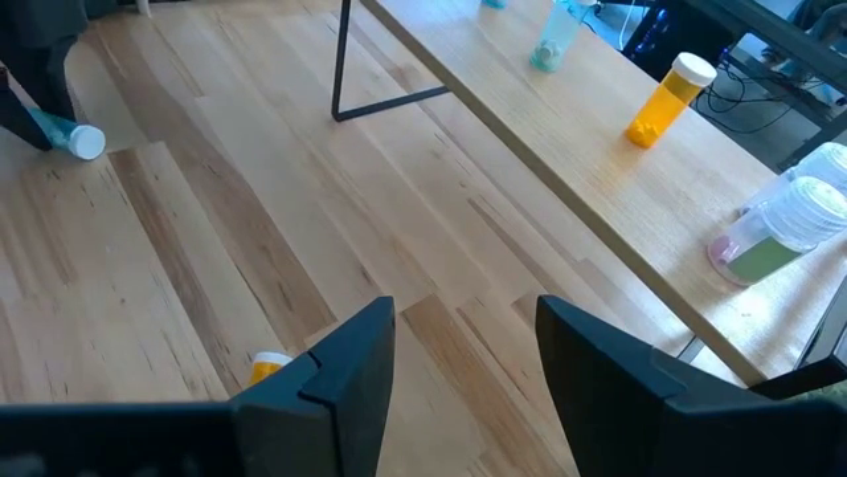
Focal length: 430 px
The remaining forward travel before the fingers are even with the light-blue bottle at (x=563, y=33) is 26.1 cm.
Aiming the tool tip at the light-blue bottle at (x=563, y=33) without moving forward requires 8.8 cm to the right and 8.8 cm up.
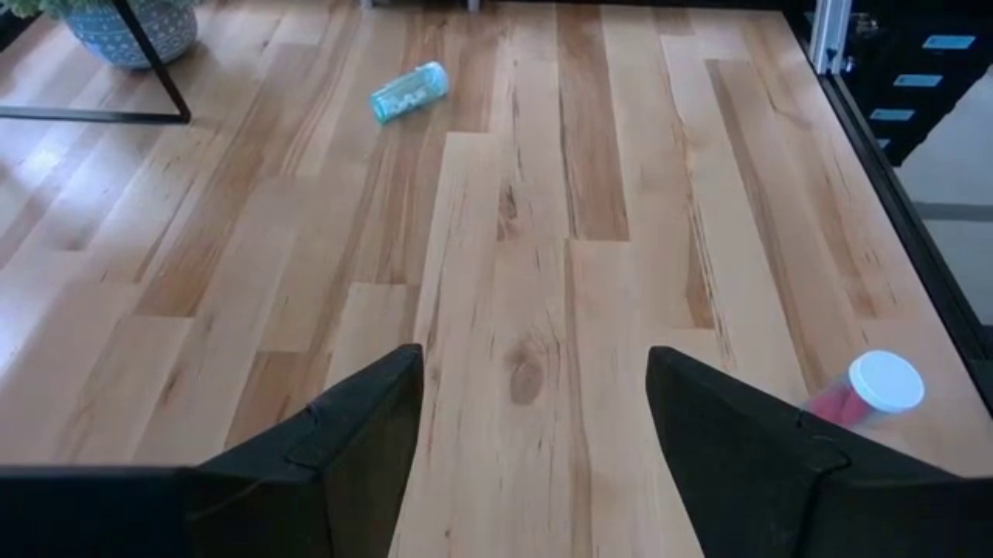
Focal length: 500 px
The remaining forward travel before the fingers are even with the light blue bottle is 33.5 cm.
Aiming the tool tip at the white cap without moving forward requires 15.5 cm to the right and 5.6 cm down.
